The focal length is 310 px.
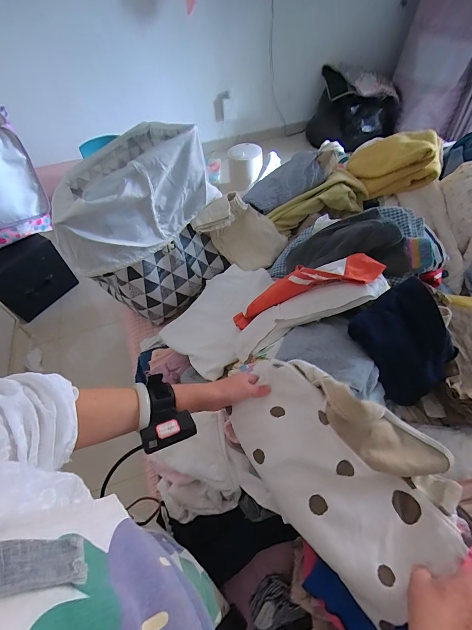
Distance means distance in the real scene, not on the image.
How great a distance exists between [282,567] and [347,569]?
19.2 centimetres

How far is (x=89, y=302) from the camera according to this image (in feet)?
5.78

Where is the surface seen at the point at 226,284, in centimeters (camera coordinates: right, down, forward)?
(-2.5, -8.1, 83.8)

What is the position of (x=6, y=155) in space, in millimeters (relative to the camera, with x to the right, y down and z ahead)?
(-989, -686, 1340)

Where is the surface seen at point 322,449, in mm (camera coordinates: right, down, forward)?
(127, 196, 456)

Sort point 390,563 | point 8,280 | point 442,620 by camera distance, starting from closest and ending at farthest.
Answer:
point 442,620 < point 390,563 < point 8,280

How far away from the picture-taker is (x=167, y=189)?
0.77 meters

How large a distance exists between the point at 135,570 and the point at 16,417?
172 millimetres

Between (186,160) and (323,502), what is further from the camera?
(186,160)

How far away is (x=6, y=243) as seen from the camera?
1523 millimetres

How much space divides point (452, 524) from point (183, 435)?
15.09 inches

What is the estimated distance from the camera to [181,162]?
2.515 feet

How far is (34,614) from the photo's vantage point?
15.4 cm

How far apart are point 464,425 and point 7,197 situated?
70.78 inches

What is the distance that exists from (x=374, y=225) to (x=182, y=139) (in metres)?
0.48

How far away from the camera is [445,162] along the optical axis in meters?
1.12

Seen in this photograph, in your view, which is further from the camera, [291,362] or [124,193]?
[124,193]

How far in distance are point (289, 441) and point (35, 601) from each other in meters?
0.37

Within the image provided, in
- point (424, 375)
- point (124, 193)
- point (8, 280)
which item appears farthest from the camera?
point (8, 280)

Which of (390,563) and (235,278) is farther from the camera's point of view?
(235,278)

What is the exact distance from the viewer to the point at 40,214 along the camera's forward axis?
1.51 meters

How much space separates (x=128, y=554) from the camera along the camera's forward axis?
241 mm

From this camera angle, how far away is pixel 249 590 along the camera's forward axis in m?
0.55
